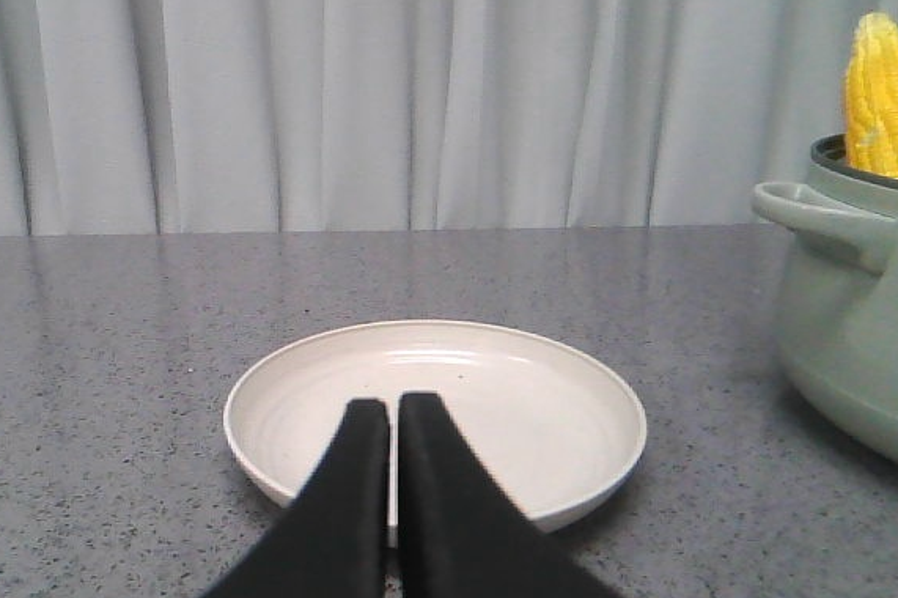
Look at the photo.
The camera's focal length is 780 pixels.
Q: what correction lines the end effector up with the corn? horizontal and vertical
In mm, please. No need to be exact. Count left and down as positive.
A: -251, -7
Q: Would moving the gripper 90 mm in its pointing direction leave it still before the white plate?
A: yes
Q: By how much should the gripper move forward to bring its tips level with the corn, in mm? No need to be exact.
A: 297
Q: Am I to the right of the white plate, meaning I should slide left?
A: no
